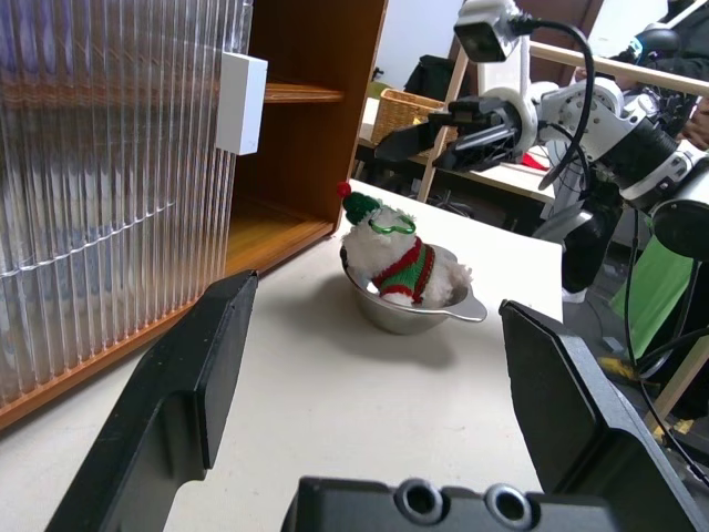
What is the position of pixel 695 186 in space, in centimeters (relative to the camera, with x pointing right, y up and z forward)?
(28.1, 6.7, 35.6)

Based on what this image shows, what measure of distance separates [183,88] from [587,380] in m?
0.241

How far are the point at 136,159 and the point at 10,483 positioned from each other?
0.552 ft

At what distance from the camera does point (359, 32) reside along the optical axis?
40.8cm

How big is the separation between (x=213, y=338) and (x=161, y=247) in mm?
213

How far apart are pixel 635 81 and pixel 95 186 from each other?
98.6 cm

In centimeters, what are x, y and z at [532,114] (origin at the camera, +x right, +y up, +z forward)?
(14.9, 12.9, 36.3)

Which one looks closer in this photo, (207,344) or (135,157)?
(207,344)

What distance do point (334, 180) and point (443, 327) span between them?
203mm

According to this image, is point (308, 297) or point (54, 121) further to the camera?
point (308, 297)

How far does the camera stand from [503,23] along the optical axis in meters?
0.305

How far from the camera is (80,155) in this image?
0.650 feet

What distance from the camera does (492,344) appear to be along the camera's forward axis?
1.320ft

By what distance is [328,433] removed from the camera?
27.2 cm

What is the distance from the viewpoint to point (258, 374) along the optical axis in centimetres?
30.2

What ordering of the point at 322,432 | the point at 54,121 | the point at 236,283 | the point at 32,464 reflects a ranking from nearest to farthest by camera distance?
the point at 236,283 < the point at 54,121 < the point at 32,464 < the point at 322,432

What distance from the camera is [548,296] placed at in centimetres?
50.9

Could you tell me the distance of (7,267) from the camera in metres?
0.188

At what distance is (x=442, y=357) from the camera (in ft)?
1.212

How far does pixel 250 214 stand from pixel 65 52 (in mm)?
309

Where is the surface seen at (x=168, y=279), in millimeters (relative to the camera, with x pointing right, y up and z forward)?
(-121, -8, 282)

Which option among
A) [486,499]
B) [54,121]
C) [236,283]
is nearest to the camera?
[486,499]

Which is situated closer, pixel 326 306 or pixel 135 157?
pixel 135 157
